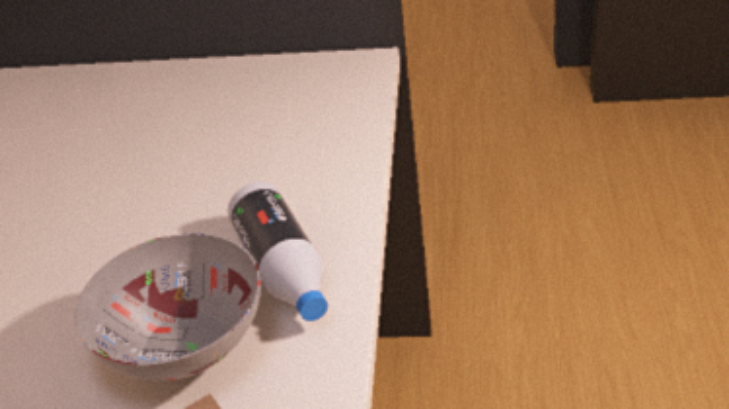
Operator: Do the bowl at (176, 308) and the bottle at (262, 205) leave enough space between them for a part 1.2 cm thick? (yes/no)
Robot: yes
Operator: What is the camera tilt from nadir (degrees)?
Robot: 51
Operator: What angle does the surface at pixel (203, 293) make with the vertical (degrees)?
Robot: 44
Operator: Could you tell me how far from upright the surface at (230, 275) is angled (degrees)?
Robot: 33
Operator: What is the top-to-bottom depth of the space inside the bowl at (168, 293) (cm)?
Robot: 7.1
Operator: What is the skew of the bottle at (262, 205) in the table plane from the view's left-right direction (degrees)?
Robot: 66
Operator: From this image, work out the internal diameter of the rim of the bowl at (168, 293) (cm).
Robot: 17.5
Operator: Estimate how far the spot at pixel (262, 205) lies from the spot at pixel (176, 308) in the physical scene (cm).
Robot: 14.3
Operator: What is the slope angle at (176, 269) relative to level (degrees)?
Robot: 57
